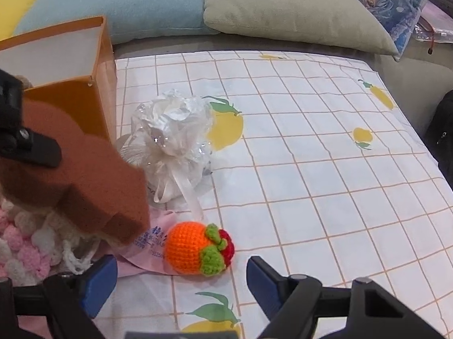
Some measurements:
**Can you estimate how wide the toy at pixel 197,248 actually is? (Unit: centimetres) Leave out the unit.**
5.1

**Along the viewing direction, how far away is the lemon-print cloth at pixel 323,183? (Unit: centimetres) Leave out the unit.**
28.9

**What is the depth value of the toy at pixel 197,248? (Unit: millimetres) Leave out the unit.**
206

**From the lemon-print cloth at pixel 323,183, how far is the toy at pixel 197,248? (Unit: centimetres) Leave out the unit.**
16.6

